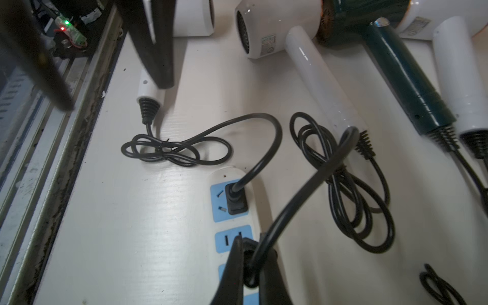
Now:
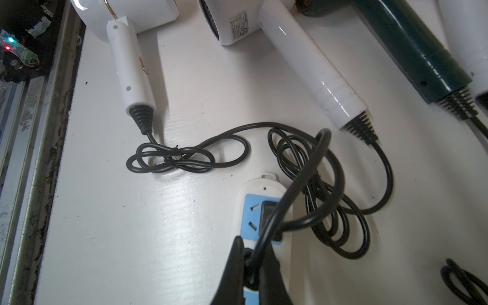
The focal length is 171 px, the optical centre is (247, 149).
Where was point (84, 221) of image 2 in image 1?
[106, 188]
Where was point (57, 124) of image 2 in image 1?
[92, 100]
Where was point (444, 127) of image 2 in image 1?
[432, 156]
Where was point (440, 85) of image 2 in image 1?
[430, 120]
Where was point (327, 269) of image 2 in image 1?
[320, 261]
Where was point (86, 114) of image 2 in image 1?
[120, 96]
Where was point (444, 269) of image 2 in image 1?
[422, 274]
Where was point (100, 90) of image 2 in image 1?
[135, 77]
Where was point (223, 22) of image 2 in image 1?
[255, 39]
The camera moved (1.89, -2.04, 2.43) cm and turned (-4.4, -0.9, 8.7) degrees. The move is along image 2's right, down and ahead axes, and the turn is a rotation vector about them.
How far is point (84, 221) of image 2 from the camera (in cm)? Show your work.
Match in image 1: (106, 188)
Lens distortion: small
With the camera's turn undone = (106, 188) rotated by (4.4, 0.9, -8.7) degrees = (119, 194)
Shift in x = 119 − 84 = 35 px
Pixels from centre = 119 − 247 = -128 px
Depth = (focal length × move right − pixels from centre × move ahead) / shift = (171 × 1.89 − (-128) × 2.43) / 35 = (323.19 − (-311.04)) / 35 = 634.23 / 35 = 18.1 cm
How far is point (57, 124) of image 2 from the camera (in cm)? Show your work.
Match in image 1: (92, 100)
Lens distortion: small
With the camera's turn undone = (92, 100) rotated by (4.4, 0.9, -8.7) degrees = (87, 111)
Shift in x = 87 − 57 = 30 px
Pixels from centre = 87 − 247 = -160 px
Depth = (focal length × move right − pixels from centre × move ahead) / shift = (171 × 1.89 − (-160) × 2.43) / 30 = (323.19 − (-388.8)) / 30 = 711.99 / 30 = 23.7 cm
